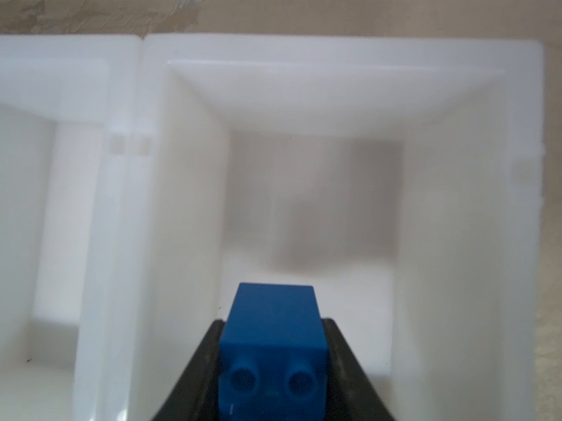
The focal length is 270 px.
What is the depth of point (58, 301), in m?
0.171
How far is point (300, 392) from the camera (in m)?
0.072
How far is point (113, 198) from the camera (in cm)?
8.8
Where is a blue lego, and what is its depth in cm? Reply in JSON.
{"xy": [273, 344], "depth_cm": 7.3}
